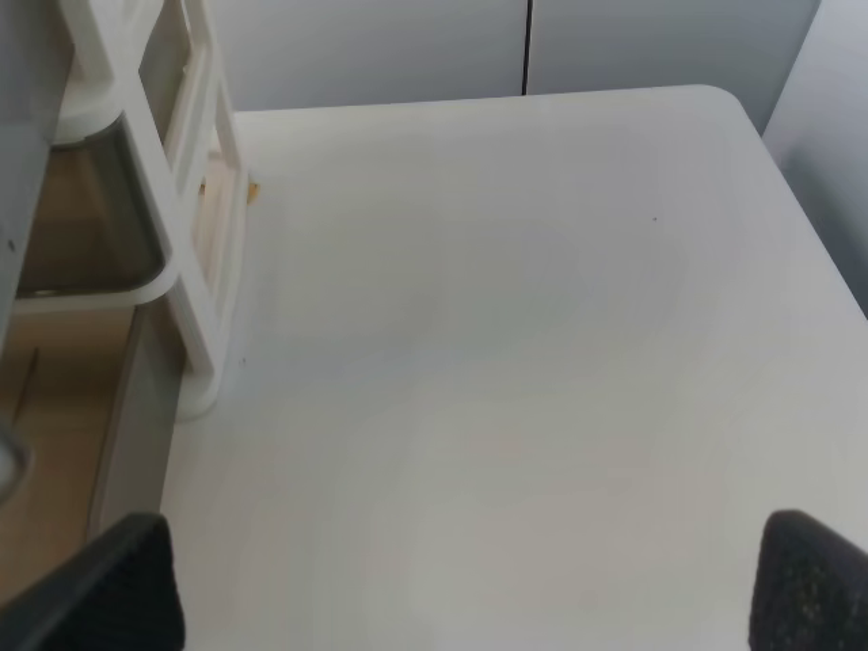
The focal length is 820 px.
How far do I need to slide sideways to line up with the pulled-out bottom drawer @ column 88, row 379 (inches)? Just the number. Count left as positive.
+7.2
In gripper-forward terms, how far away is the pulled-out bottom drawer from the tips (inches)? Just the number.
12.4
